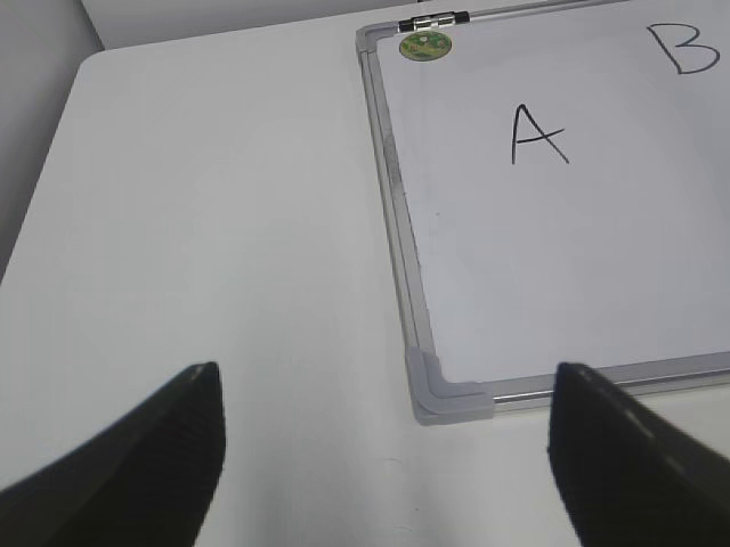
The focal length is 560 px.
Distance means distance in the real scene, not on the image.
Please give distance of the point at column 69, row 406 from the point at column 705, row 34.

64.4 centimeters

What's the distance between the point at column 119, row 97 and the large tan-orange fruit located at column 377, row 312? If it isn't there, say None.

None

